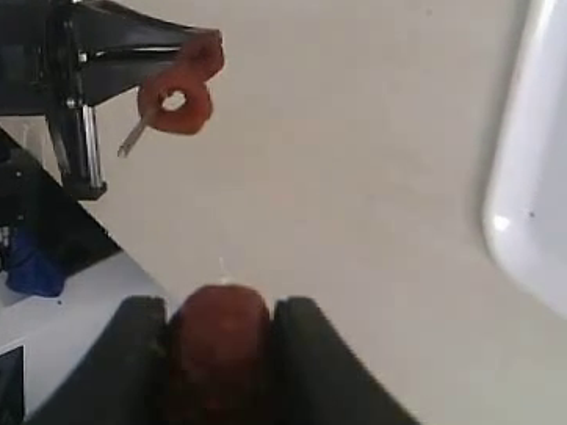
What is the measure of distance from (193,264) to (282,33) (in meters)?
0.266

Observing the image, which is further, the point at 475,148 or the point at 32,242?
the point at 32,242

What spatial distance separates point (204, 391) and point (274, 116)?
468 millimetres

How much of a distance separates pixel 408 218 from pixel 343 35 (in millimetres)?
121

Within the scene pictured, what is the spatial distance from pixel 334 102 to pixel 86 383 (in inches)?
16.61

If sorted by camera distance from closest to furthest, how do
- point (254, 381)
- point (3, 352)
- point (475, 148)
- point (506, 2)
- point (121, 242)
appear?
point (254, 381)
point (506, 2)
point (475, 148)
point (121, 242)
point (3, 352)

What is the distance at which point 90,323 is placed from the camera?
1.415 meters

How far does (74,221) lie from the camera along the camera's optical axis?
50.98 inches

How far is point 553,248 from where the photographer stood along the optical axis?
1.220ft

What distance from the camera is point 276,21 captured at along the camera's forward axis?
543 millimetres

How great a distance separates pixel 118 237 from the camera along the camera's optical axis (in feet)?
2.913

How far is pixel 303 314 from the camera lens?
0.111 meters

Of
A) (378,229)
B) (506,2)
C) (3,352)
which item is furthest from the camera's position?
(3,352)

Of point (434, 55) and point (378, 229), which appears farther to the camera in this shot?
point (378, 229)

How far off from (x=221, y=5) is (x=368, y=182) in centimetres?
21.9

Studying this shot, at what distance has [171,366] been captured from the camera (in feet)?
0.348

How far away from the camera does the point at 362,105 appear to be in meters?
0.474

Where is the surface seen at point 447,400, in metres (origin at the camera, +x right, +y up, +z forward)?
(0.090, -0.103, 0.454)

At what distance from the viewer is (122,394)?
0.288ft

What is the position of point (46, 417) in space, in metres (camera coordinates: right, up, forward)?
(-0.025, -0.022, 0.083)

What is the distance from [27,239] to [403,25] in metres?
0.968

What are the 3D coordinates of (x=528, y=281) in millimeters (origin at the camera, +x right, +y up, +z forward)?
(115, -32, 384)
